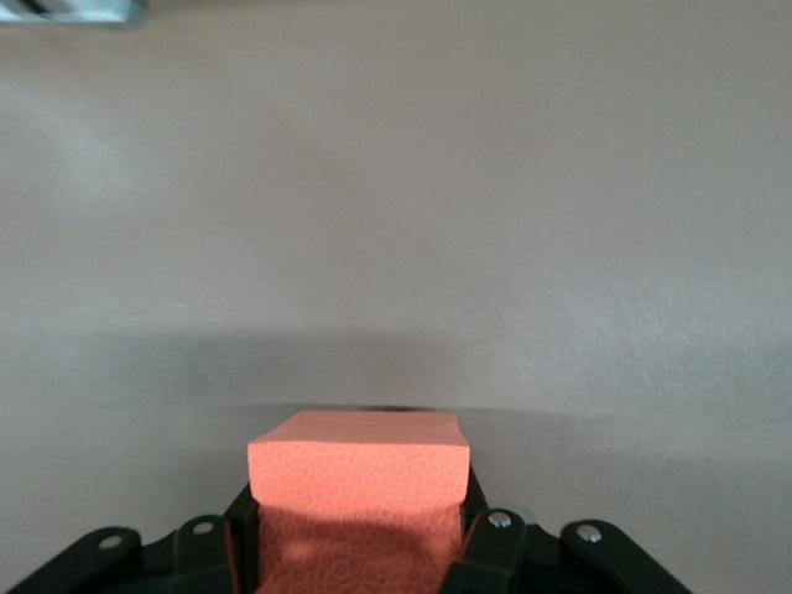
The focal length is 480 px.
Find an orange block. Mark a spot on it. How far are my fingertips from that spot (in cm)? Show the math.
Where the fingertips would meet: pixel (367, 473), depth ≈ 16.4 cm
Orange block: pixel (359, 491), depth ≈ 12.9 cm
Forward = object depth - fingertip depth = 12.9 - 16.4 = -3.5 cm
Right of the fingertips ≈ 0.0 cm
Down from the fingertips ≈ -0.8 cm
Distance = sqrt(forward^2 + right^2 + down^2) = sqrt((-3.5)^2 + 0.0^2 + (-0.8)^2) = 3.6 cm
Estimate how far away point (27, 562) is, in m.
0.223
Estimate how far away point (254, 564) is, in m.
0.126
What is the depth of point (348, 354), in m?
0.224
